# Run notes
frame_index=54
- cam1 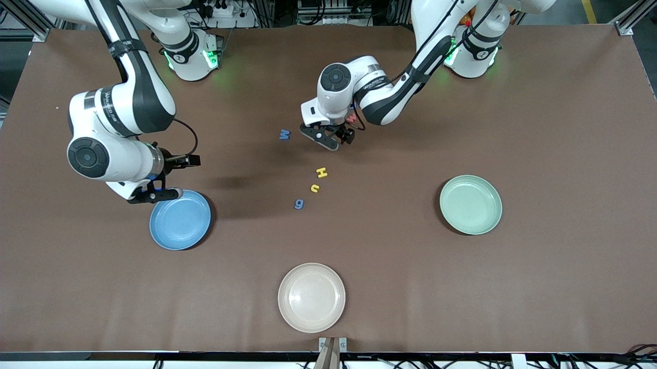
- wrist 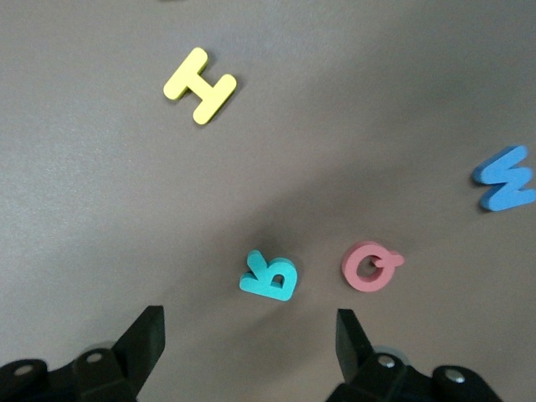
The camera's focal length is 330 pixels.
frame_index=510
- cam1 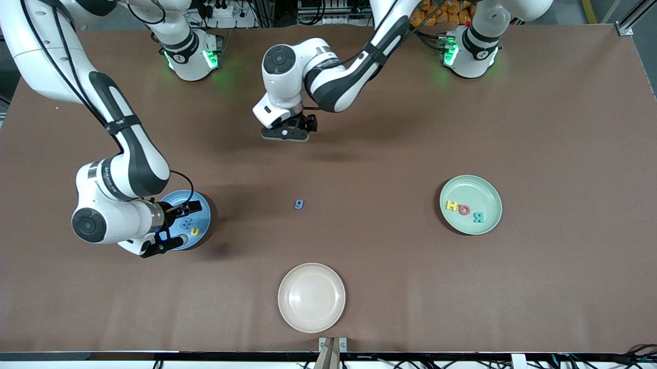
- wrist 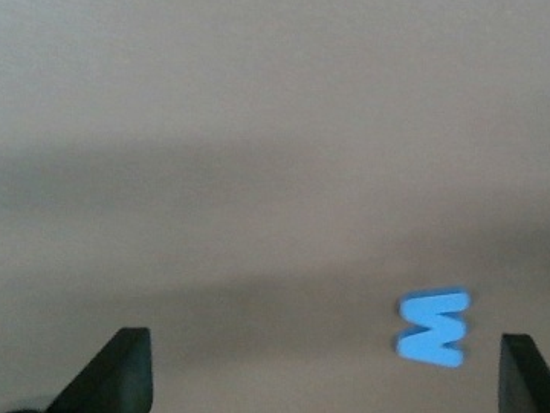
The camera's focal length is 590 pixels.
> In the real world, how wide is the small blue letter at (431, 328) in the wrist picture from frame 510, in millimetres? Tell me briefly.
Something like 28 mm.
